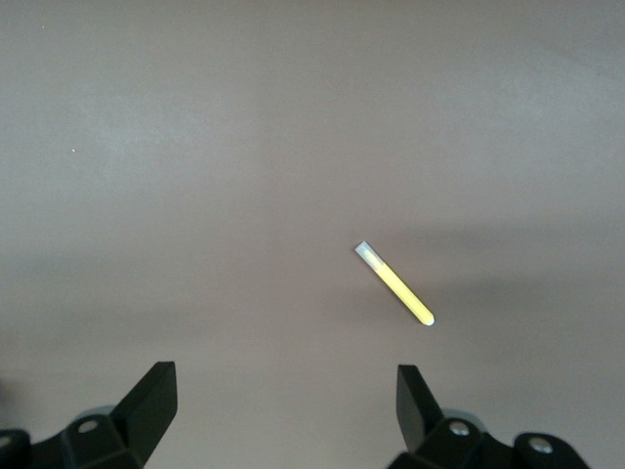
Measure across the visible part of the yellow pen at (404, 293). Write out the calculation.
Physical size ≈ 13.4 cm
Endpoints: (359, 244), (432, 323)
Size in the image = √((432 − 359)² + (323 − 244)²) = 108 px
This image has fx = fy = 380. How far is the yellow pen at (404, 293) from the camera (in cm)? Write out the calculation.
Depth = focal length × physical size ÷ size in the image = 380 × 13.4 ÷ 108 = 47.1 cm
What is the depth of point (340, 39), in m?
0.415
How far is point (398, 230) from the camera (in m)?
0.450
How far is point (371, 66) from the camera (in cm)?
42.0
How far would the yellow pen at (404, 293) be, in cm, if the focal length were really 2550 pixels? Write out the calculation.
Depth = focal length × physical size ÷ size in the image = 2550 × 13.4 ÷ 108 = 316.4 cm
